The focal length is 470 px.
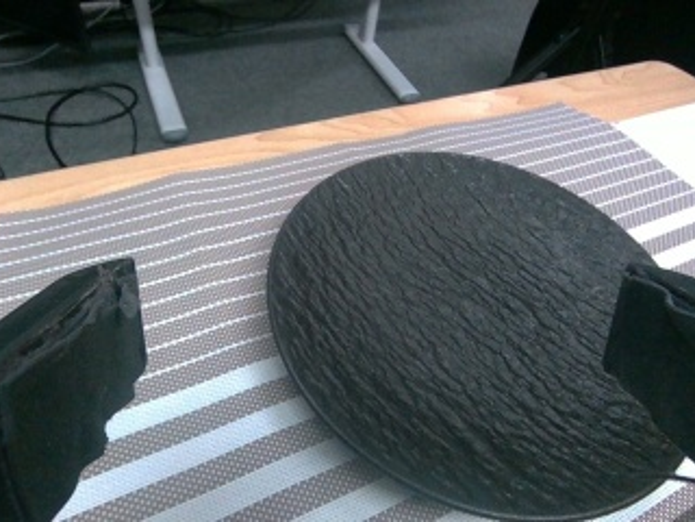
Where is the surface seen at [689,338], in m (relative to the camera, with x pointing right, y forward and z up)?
(0.050, 0.070, -0.011)

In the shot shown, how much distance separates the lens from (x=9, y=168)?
116.9cm

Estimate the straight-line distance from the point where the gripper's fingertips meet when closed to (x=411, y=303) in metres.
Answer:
0.130

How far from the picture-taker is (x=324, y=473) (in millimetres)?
191

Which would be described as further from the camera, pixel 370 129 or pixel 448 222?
pixel 370 129

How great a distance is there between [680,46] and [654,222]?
3.473 feet

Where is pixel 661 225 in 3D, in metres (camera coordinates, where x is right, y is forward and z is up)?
(0.209, 0.320, 0.024)

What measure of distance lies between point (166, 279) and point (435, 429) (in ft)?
0.496

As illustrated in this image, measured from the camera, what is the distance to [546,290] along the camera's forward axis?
257mm

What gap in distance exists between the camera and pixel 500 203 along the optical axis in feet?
0.947

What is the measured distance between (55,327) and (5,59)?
6.093 feet

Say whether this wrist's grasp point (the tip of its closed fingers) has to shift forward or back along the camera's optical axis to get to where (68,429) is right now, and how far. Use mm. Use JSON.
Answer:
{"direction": "back", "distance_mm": 48}

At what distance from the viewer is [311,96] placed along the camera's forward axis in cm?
152.1

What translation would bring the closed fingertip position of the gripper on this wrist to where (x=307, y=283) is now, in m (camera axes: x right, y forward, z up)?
(-0.025, 0.115, -0.003)

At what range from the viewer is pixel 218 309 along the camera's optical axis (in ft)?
0.767

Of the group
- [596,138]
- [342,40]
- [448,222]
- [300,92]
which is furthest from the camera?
[342,40]

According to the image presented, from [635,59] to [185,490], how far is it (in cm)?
144.4

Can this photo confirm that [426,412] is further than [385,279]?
No

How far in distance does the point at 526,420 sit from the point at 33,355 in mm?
197

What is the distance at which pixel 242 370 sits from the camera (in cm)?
21.4

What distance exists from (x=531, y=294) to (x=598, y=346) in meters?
0.040

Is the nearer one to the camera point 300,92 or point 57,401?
point 57,401

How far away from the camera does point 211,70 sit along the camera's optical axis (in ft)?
5.089

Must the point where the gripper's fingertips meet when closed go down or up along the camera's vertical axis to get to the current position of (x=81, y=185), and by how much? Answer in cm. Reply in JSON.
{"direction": "up", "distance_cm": 5.6}

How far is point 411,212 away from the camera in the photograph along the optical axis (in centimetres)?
27.7

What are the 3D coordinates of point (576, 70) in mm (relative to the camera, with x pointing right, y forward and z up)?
(652, 1363, 542)

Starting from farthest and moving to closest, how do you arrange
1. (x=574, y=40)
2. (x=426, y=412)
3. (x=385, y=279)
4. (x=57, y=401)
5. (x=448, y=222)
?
(x=574, y=40) → (x=448, y=222) → (x=385, y=279) → (x=426, y=412) → (x=57, y=401)
